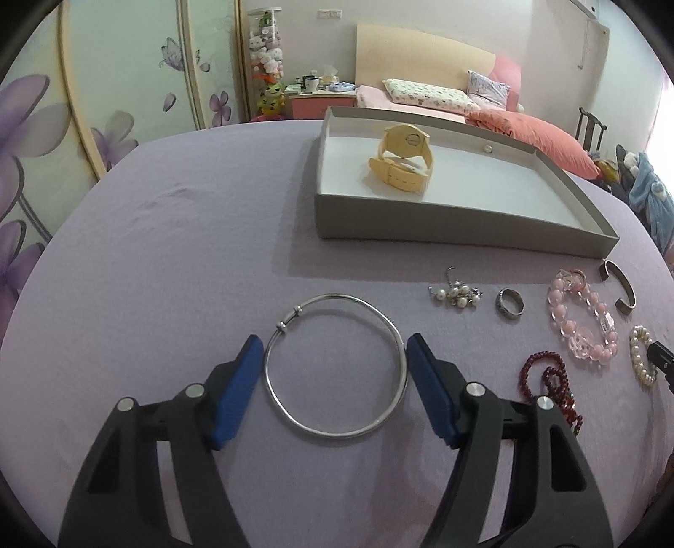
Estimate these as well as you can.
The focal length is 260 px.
Estimate depth: the spot at pixel <250, 386>.
A) 2 centimeters
B) 4 centimeters
C) 9 centimeters
C)
Estimate depth: the spot at pixel <324, 312>.
A) 7 centimeters
B) 14 centimeters
B)
Estimate depth: the spot at pixel <508, 412>.
A) 2 centimeters
B) 6 centimeters
C) 4 centimeters
D) 1 centimeter
B)
Estimate depth: the spot at pixel <530, 352>.
A) 20 centimeters
B) 31 centimeters
C) 50 centimeters
D) 12 centimeters
D)
Estimate depth: the spot at pixel <510, 219>.
A) 8 centimeters
B) 4 centimeters
C) 27 centimeters
D) 15 centimeters
D)
Estimate depth: the spot at pixel <301, 349>.
A) 6 centimeters
B) 3 centimeters
C) 13 centimeters
C)
